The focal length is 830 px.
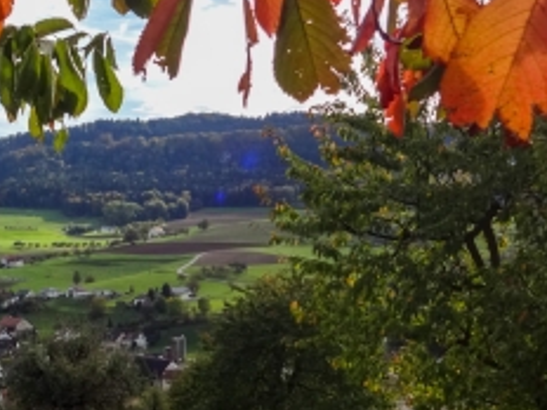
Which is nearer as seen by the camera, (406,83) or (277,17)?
(277,17)

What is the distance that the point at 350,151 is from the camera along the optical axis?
43.3 ft

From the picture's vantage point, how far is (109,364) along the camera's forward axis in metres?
33.5

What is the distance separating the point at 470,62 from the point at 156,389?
49171 mm

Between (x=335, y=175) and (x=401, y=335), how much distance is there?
2.65 metres

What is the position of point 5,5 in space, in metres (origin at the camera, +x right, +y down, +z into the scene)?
(-0.51, -0.38, 1.56)

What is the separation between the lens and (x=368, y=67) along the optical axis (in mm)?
11829

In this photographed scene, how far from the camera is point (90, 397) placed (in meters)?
33.4

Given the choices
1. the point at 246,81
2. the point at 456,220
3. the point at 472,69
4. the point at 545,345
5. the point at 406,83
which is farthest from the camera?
the point at 456,220

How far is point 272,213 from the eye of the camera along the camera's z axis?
13846 millimetres

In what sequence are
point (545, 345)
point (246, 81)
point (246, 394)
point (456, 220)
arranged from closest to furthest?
1. point (246, 81)
2. point (545, 345)
3. point (456, 220)
4. point (246, 394)

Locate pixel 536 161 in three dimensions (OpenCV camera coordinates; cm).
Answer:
(316, -49, 1123)

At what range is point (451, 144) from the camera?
44.0 ft

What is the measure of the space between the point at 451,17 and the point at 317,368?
107 feet

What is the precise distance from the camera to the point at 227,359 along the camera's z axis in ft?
107

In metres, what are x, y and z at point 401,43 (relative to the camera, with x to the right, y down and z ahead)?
(0.16, -0.21, 1.15)

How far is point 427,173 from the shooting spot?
500 inches

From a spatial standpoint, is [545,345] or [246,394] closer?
[545,345]

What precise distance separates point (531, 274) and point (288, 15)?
1025cm

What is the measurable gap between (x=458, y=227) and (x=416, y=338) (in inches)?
65.7

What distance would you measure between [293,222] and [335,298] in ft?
4.35

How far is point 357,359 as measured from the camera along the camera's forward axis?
12.9m

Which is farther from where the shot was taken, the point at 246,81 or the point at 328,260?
the point at 328,260
